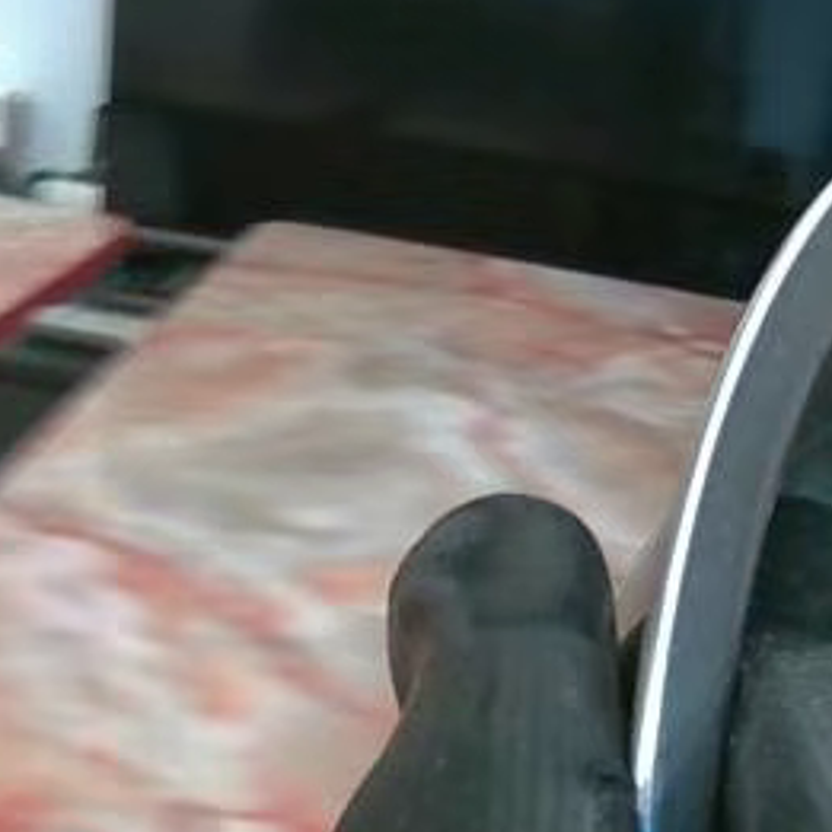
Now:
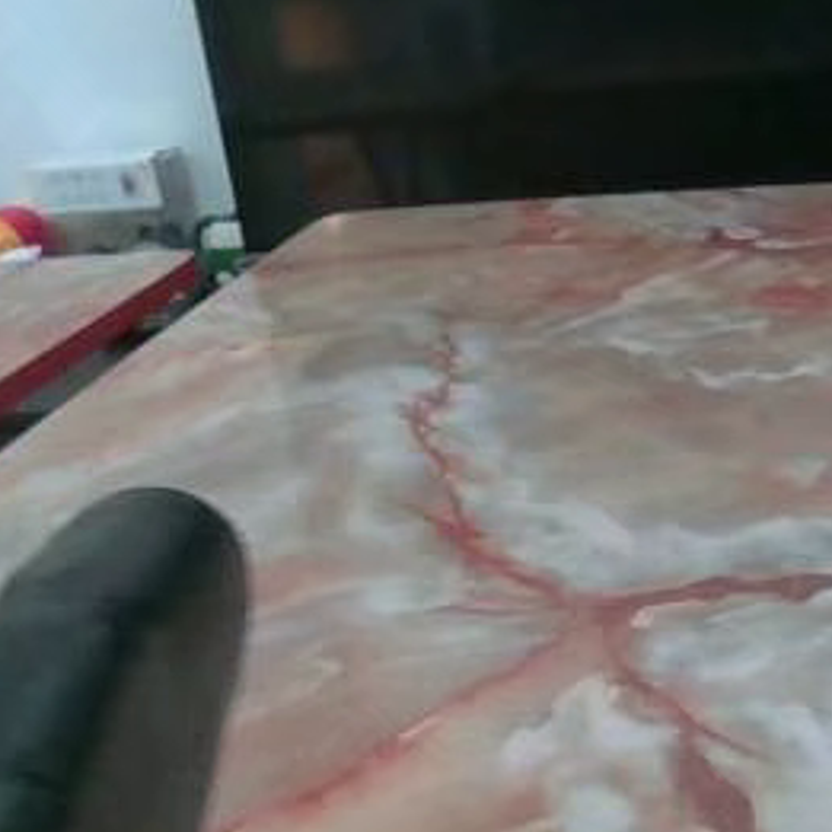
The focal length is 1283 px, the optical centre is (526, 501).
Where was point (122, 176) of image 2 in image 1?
out of view
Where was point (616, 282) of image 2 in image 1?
[590, 351]
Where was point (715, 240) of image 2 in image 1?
[654, 331]
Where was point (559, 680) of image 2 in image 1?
hidden
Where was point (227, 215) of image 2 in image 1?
[70, 174]
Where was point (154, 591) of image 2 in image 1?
on the gripper
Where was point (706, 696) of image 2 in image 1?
out of view
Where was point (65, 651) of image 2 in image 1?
on the gripper
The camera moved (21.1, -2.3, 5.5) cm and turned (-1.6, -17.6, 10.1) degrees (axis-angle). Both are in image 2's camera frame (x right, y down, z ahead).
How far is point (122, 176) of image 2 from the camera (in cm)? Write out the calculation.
Match in image 1: out of view, so can't triangulate
Estimated depth ≈ 137.9 cm
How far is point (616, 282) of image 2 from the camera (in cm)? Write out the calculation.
Match in image 1: (590, 351)
Lens distortion: small
Corrected for the turn = (590, 351) rotated by (1.6, 17.6, -10.1) degrees = (970, 258)
Disparity in x = 970 - 616 = 354 px
Pixels from centre = 970 - 526 = 444 px
Depth = (focal length · move right - pixels from centre · move ahead) / disparity = (1283 · 21.1 - 444 · 5.5) / 354 = (27071.3 - 2442) / 354 = 24629.3 / 354 = 69.6 cm
